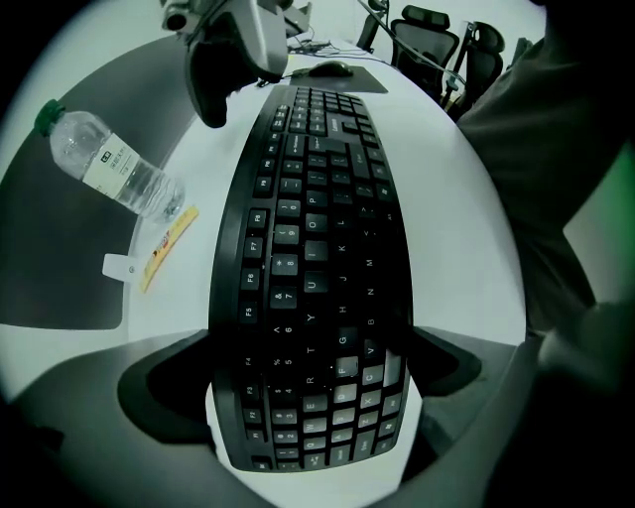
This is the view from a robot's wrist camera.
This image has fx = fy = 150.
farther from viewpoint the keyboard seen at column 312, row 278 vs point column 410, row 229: Point column 410, row 229.
